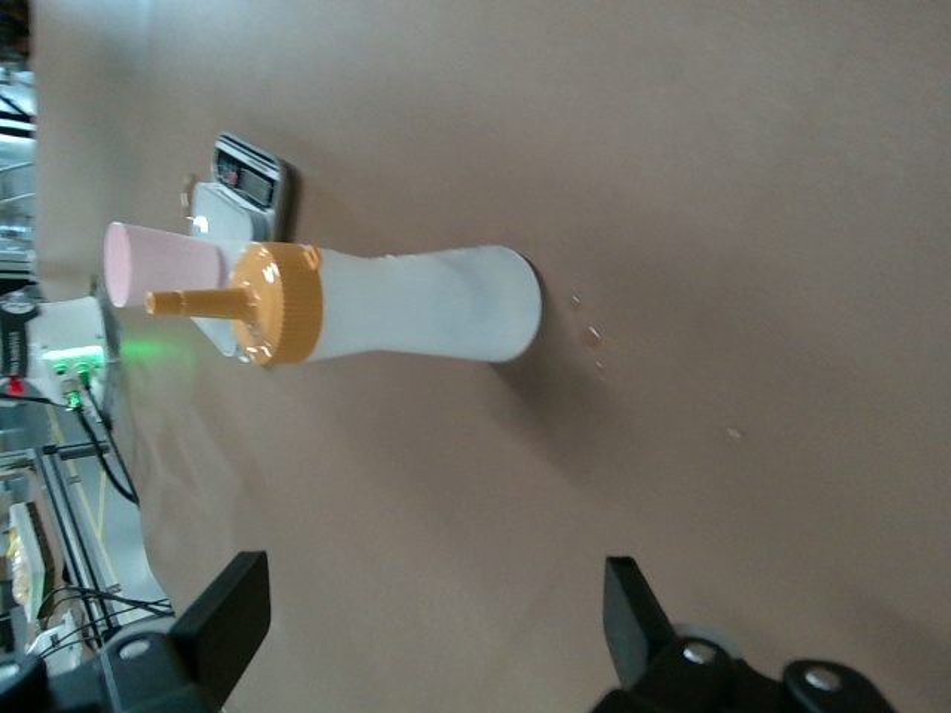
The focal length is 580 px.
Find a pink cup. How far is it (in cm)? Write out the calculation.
Location: (146, 260)
Opposite edges: (104, 265), (223, 265)
Apparent span = 223 − 104 = 119 px
Physical span ≈ 10.6 cm
Distance from the camera = focal length × physical span ÷ apparent span = 580 × 10.6 ÷ 119 = 51.7 cm
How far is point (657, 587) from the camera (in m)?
0.295
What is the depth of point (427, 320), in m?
0.284
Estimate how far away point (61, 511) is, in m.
1.600
